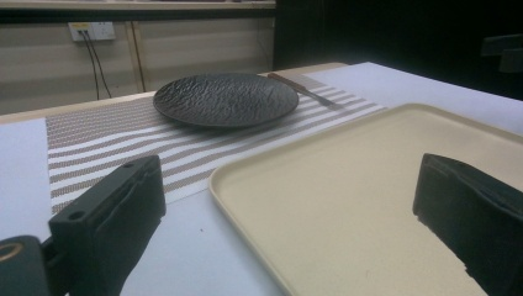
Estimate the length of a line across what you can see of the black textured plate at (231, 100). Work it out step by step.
Physical size ~ 20.3 cm
Edge pixels: (154, 99), (297, 99)
Apparent size = 297 - 154 = 143 px
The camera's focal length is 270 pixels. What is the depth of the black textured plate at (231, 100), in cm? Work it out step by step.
Depth = focal length * physical size / apparent size = 270 * 20.3 / 143 = 38.3 cm
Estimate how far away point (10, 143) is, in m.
0.301
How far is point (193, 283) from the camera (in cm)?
17.2
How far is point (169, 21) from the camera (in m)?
1.407
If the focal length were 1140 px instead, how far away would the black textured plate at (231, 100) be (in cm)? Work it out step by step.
Depth = focal length * physical size / apparent size = 1140 * 20.3 / 143 = 161.8 cm
